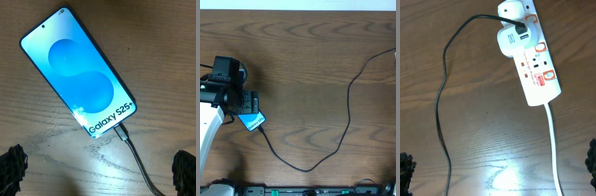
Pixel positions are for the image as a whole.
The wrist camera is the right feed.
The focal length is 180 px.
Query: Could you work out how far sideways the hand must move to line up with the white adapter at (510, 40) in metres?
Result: right: 0.029 m
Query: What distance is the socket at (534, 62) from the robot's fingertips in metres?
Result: about 0.263 m
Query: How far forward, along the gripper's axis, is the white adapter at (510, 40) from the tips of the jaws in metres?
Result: about 0.242 m
